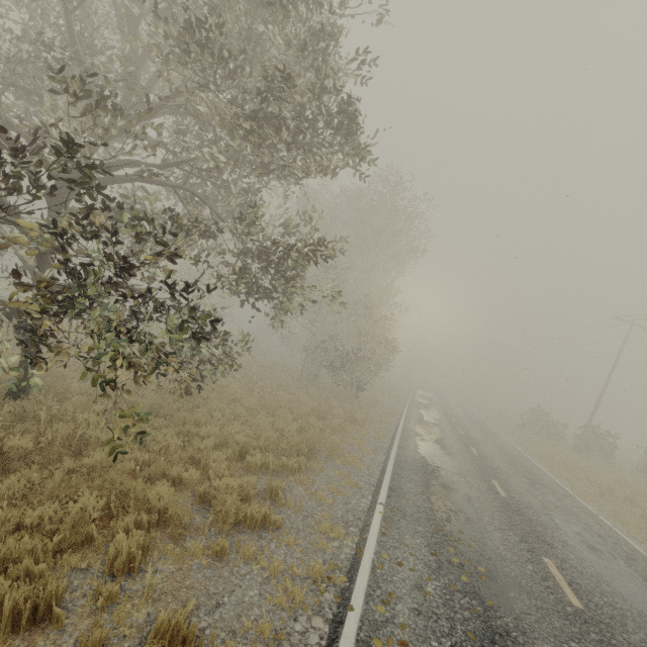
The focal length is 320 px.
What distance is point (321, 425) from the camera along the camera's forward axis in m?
13.4

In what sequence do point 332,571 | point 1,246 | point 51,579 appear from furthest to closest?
point 332,571
point 1,246
point 51,579

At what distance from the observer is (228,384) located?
51.8 feet

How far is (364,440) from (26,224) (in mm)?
12437

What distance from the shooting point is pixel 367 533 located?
650 cm

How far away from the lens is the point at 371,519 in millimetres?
7094

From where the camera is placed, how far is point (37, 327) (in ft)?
17.6

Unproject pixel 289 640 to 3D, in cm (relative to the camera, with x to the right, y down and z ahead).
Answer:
(-41, 387, 396)

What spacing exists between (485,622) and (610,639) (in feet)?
7.13

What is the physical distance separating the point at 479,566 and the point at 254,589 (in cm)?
433

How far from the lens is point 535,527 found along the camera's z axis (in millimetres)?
8617

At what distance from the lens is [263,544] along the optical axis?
5.56 m

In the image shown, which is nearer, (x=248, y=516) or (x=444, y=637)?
(x=444, y=637)

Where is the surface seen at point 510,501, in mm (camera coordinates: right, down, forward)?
(5784, 5533, 10031)

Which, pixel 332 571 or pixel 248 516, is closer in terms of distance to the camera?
pixel 332 571

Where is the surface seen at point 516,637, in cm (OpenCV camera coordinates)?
(274, 447, 461)

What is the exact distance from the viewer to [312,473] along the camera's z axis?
8969mm

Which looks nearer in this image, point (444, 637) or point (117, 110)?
point (444, 637)

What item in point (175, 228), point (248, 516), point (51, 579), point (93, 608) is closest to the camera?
point (51, 579)

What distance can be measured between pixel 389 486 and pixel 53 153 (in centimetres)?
1060

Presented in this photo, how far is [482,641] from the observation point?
14.4 feet

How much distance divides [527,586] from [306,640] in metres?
4.41
